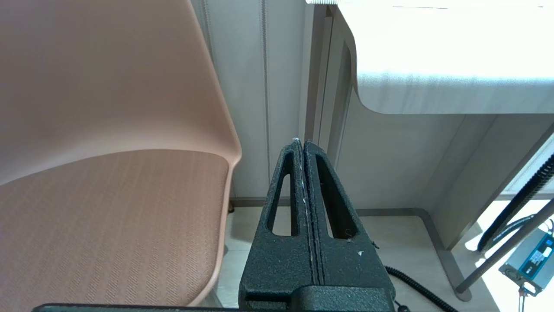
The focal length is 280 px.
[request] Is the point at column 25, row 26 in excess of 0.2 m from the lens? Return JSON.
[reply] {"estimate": true}
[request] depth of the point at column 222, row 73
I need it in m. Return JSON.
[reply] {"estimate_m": 0.687}
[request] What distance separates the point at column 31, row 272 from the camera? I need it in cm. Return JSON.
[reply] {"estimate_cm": 43.1}
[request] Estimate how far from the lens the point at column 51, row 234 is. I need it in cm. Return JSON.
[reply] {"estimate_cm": 47.8}
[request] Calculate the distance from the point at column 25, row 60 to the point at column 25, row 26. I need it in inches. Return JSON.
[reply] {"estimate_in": 2.4}
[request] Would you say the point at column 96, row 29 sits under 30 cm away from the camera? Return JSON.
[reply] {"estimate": false}
